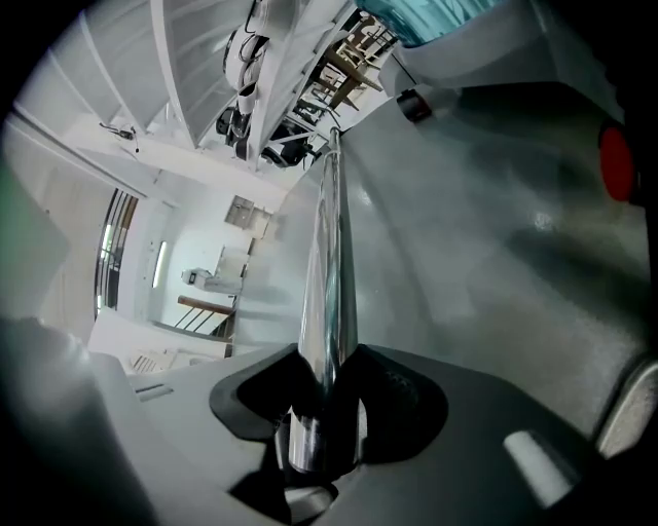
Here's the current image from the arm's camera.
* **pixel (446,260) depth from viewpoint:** 11.8cm
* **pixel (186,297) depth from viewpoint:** 254.8cm
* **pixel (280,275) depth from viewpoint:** 55.5cm
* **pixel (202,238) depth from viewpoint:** 343.4cm
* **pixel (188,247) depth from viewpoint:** 327.1cm
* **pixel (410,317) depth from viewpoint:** 13.3cm
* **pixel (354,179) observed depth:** 28.9cm
